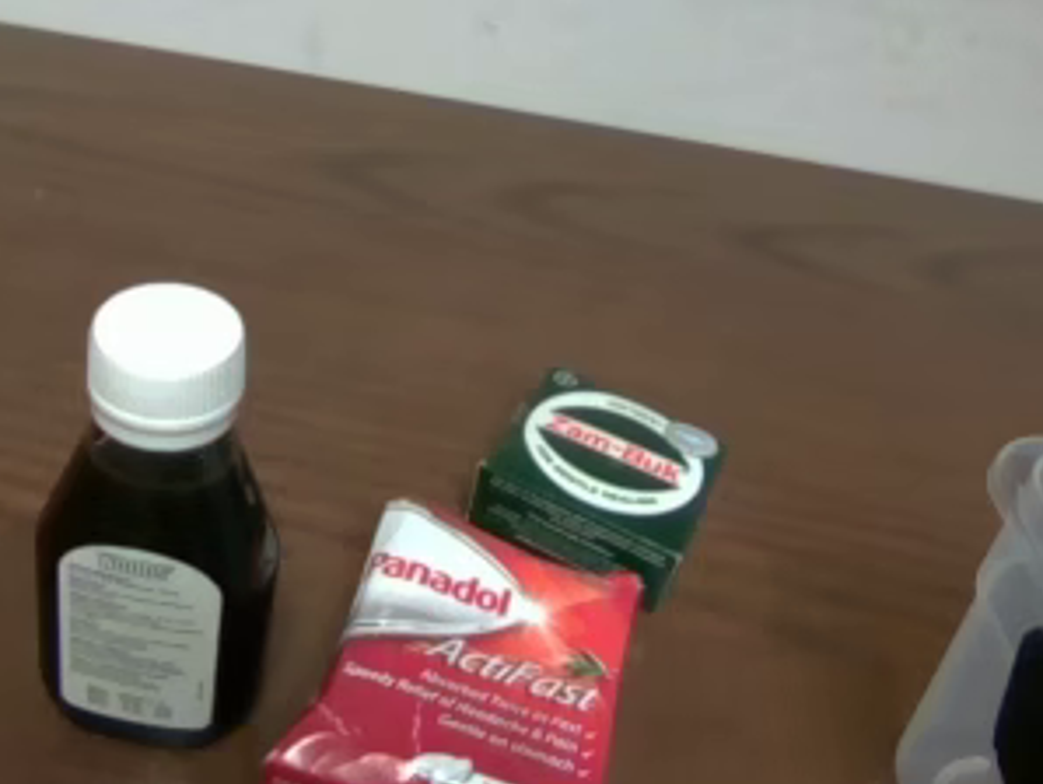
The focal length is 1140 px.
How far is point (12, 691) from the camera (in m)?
0.27
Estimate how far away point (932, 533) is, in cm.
38.1
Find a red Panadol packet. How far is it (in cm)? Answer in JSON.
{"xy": [439, 764], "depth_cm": 23.7}
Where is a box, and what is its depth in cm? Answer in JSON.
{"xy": [593, 481], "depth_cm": 33.1}
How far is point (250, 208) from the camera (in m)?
0.48
